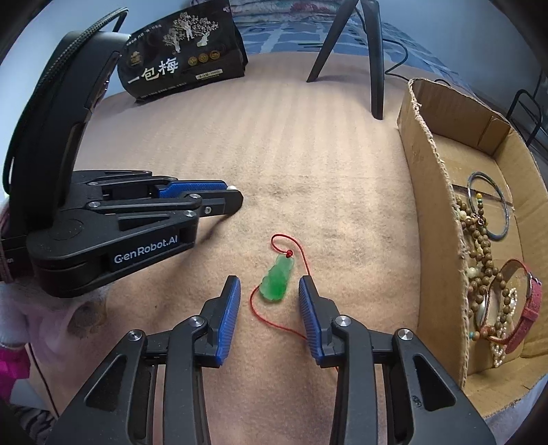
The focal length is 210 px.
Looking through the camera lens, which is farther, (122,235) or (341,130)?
(341,130)

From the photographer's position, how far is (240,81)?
27.4 cm

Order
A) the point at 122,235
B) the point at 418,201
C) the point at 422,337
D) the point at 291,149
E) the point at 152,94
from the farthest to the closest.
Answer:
the point at 152,94 → the point at 291,149 → the point at 418,201 → the point at 422,337 → the point at 122,235

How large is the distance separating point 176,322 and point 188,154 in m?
0.167

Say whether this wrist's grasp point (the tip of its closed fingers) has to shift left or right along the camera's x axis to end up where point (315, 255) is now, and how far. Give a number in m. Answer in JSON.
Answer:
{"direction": "right", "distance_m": 0.030}

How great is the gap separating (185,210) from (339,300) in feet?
0.356

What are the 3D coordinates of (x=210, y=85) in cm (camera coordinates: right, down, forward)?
(-10.0, -24.0, 28.7)

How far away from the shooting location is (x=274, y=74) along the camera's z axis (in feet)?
0.889

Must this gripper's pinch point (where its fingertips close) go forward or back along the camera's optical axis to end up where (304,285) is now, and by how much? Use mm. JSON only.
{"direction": "back", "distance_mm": 20}

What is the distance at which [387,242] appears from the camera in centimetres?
13.4

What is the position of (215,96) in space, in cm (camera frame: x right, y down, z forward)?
(-8.0, -19.5, 26.2)

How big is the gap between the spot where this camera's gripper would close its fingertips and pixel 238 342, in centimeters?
4.4

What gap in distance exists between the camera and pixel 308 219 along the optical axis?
5.98 inches

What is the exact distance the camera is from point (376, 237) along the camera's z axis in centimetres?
13.7

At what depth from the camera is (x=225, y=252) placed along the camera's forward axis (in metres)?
0.151

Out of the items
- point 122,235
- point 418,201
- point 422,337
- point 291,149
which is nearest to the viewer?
point 122,235

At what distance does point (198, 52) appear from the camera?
0.238m

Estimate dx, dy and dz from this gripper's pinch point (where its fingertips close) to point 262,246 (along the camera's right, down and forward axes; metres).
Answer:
(-0.006, -0.023, 0.019)

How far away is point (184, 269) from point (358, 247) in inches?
5.04

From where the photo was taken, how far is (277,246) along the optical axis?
0.147 meters

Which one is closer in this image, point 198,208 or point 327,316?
point 327,316

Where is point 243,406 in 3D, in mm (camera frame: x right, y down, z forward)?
(-17, 117, 100)

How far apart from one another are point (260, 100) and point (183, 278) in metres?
0.227

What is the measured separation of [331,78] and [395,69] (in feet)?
0.516

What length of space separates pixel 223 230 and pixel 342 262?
0.090 m

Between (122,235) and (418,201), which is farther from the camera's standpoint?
(418,201)

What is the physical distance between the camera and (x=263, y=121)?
0.213m
